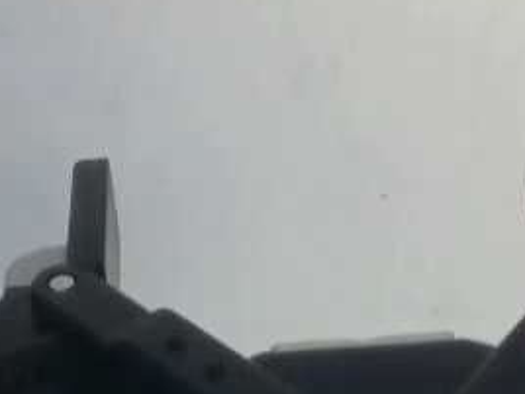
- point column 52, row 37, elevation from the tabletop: 0 mm
